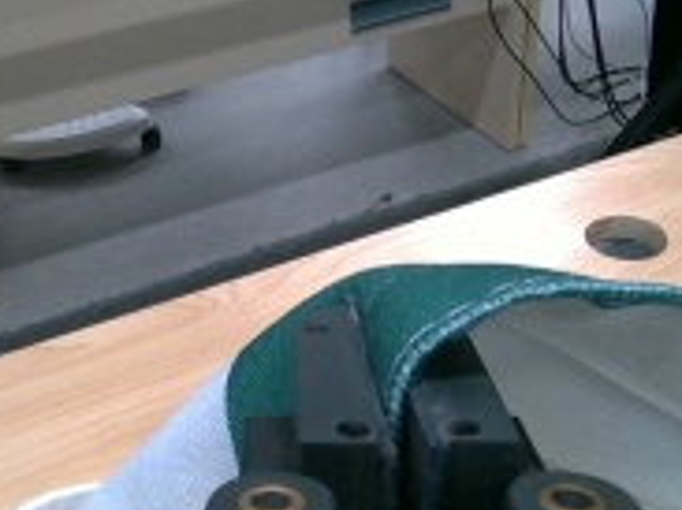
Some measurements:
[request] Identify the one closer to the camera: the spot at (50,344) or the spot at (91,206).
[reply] spot at (50,344)
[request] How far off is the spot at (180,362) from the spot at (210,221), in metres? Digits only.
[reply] 1.25
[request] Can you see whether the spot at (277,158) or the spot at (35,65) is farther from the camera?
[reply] spot at (277,158)
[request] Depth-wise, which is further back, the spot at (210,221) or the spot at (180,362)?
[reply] spot at (210,221)
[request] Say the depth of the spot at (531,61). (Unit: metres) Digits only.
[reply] 1.75
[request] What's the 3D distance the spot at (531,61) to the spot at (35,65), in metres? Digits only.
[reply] 0.99
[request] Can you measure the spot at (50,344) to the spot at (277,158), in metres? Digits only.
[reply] 1.45
